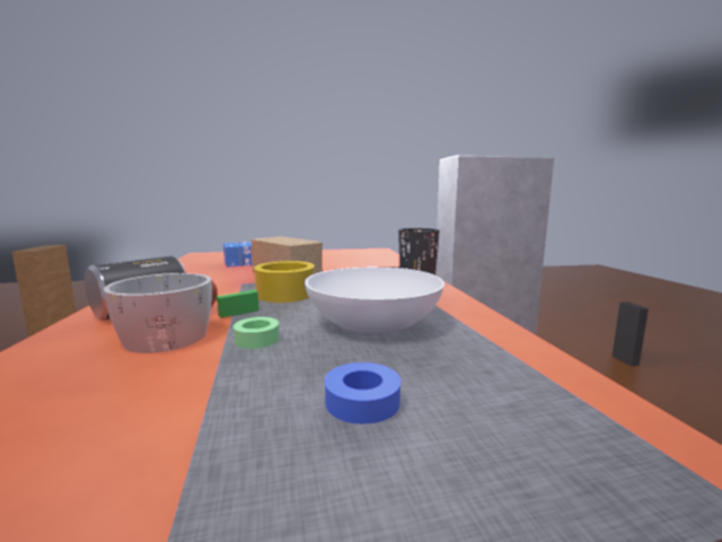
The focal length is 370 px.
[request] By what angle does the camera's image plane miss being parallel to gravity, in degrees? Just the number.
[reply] 12
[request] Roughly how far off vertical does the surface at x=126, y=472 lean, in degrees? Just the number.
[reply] 90
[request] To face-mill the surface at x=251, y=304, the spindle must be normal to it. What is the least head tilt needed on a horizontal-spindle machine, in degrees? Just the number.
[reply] 0
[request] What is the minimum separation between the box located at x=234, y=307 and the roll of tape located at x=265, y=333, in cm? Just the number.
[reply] 7.7
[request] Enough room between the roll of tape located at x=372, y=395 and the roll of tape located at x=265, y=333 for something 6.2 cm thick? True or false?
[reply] true
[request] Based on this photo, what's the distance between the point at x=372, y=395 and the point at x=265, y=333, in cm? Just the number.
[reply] 17.3
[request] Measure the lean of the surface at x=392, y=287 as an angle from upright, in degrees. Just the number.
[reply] 35
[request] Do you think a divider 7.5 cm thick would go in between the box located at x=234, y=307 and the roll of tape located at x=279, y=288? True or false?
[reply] false
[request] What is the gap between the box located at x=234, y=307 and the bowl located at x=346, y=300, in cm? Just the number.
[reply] 8.1
